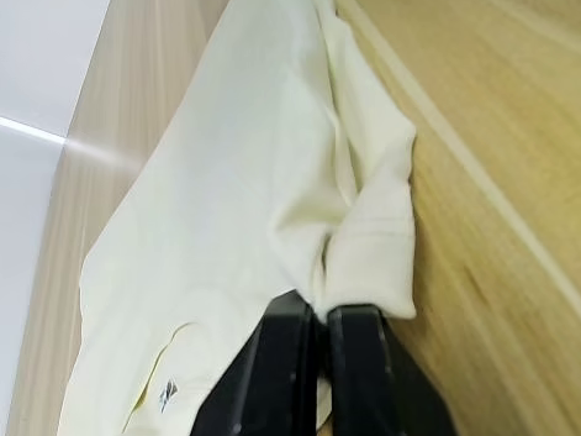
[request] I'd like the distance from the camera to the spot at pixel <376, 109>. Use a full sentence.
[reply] The estimated depth of the spot at pixel <376, 109> from the camera is 121 mm.
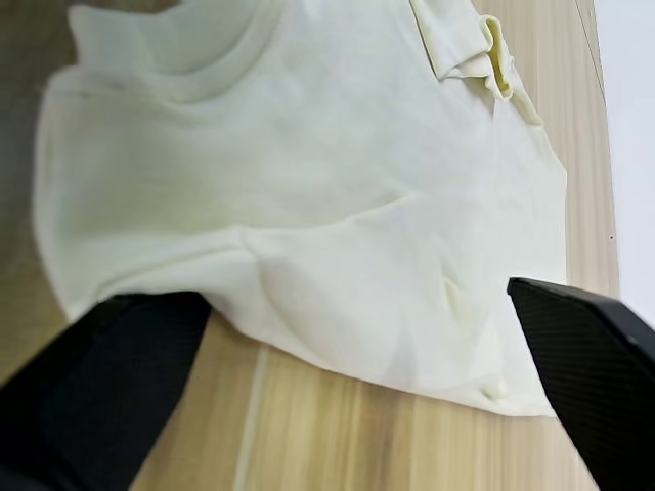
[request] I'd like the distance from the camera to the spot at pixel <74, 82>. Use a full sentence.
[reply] The estimated depth of the spot at pixel <74, 82> from the camera is 81 mm.
